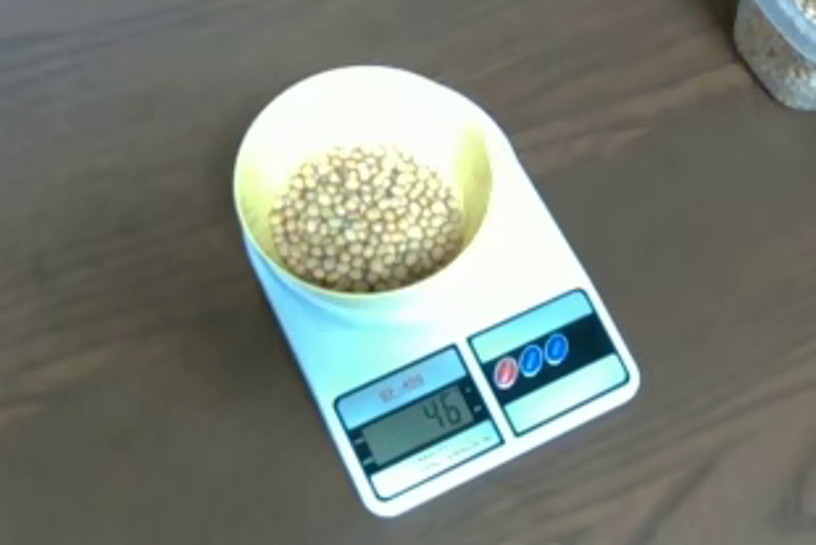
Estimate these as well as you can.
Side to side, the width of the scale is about 5.9 inches.
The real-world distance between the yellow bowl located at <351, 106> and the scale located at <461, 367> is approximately 5.4 inches.
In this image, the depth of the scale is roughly 16.7 inches.
